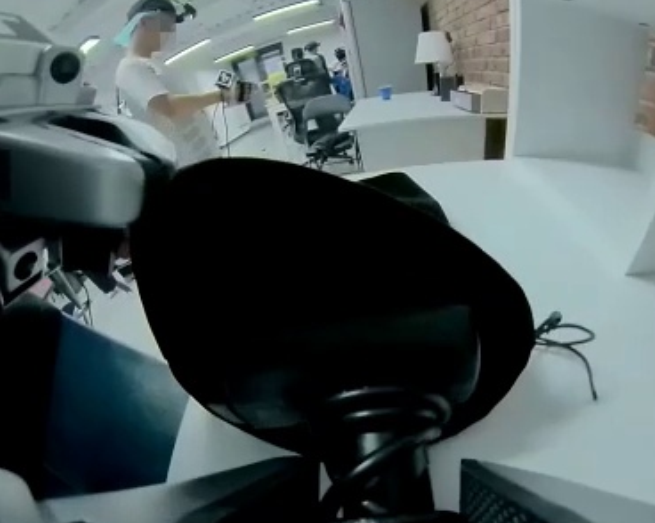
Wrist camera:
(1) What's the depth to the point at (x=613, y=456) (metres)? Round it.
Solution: 0.06 m.
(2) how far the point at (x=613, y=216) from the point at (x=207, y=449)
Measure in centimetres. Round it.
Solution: 44 cm.
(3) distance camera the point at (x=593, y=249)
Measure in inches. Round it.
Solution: 7 in.
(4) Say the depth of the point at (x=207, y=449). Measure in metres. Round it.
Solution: 0.15 m.
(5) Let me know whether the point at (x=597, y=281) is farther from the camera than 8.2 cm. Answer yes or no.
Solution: Yes.
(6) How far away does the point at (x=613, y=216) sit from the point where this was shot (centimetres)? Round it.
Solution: 20 cm.
